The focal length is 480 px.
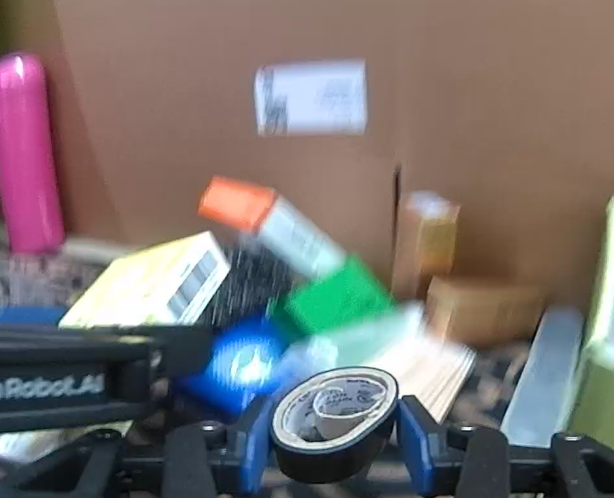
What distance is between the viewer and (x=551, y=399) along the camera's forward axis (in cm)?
19.7

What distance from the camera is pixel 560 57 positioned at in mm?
233

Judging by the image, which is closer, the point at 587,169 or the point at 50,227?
the point at 587,169

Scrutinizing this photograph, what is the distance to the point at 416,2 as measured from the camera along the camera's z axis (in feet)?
0.842

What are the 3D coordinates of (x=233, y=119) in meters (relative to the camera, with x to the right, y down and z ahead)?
(-0.054, -0.096, 0.339)

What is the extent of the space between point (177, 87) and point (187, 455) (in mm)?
322

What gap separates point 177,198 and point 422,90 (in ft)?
0.709

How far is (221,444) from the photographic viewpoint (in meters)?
0.098

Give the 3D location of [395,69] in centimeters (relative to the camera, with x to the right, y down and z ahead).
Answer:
(5.3, -11.3, 27.9)

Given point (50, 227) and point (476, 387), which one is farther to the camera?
point (50, 227)

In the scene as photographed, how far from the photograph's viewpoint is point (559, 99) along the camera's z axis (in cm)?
24.2

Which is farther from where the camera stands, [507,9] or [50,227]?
[50,227]

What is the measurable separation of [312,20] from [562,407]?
0.883 ft

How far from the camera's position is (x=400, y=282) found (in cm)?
28.4

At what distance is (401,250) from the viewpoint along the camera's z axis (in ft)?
0.936

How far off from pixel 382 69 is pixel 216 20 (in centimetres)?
12.7

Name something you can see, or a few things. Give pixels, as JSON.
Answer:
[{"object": "black tape roll", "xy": [334, 422]}]

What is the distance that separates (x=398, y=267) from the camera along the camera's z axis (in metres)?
0.287
